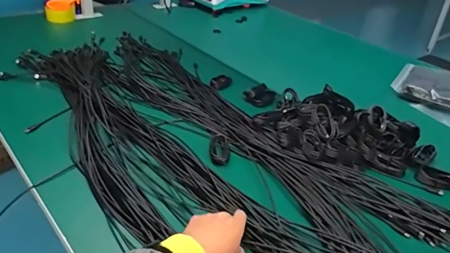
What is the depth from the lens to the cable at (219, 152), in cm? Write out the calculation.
Edge pixels: (219, 134), (219, 165)
True span across the view ≈ 6.0 cm
Apparent span = 165 - 134 = 31 px
Focal length ≈ 390 px
Depth = focal length * true span / apparent span = 390 * 6.0 / 31 = 75.5 cm
